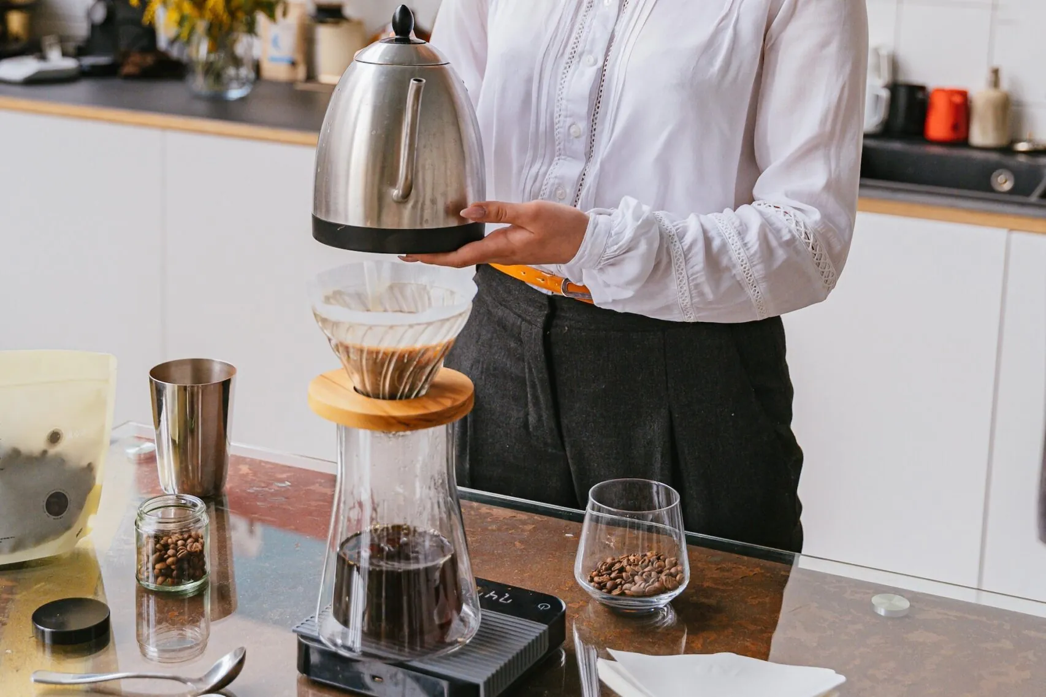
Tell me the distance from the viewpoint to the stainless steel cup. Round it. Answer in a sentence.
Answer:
The depth of the stainless steel cup is 163cm.
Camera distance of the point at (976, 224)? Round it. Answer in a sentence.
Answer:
Along the camera's viewing axis, the point at (976, 224) is 249cm out.
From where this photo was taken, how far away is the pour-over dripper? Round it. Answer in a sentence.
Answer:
Looking through the camera, the pour-over dripper is about 127cm away.
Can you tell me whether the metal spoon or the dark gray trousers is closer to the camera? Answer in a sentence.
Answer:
Between the metal spoon and the dark gray trousers, the one more in the foreground is the metal spoon.
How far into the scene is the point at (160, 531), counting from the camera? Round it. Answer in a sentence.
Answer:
The distance from the camera to the point at (160, 531) is 147cm.
